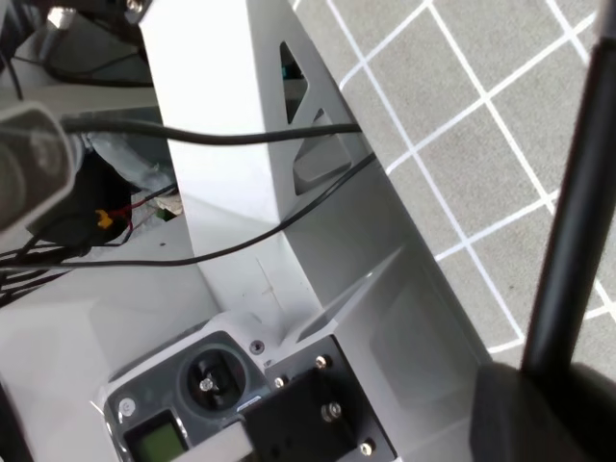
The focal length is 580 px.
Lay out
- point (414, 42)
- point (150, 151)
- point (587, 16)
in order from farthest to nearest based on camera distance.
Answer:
point (150, 151), point (414, 42), point (587, 16)

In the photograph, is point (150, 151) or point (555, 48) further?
point (150, 151)

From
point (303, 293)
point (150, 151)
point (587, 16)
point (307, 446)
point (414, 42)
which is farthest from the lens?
point (150, 151)

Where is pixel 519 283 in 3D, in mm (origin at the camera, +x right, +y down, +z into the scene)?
(98, 16, 261)

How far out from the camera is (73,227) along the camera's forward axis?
0.799m

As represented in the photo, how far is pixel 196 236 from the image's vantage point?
0.559 meters

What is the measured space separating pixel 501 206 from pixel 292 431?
160 mm

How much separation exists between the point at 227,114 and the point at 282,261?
13.9cm

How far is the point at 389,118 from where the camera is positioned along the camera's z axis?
28.4 cm

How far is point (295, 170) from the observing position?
1.751 ft

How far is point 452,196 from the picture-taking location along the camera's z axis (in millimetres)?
272

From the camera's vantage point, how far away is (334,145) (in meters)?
0.527

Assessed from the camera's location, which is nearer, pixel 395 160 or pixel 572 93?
pixel 572 93

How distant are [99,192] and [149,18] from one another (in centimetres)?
88.4

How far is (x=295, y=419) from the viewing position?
0.322 meters

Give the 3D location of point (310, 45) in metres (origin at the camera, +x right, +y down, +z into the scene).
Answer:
(0.008, -0.137, 0.396)

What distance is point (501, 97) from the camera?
0.247 m

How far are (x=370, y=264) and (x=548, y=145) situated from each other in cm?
29.3

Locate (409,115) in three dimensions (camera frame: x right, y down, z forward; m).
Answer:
(0.052, -0.062, 0.276)

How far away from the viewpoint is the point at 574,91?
227mm

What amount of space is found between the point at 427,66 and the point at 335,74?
5.5 centimetres

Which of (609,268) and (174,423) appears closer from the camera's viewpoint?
(609,268)

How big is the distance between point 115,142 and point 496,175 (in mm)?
985
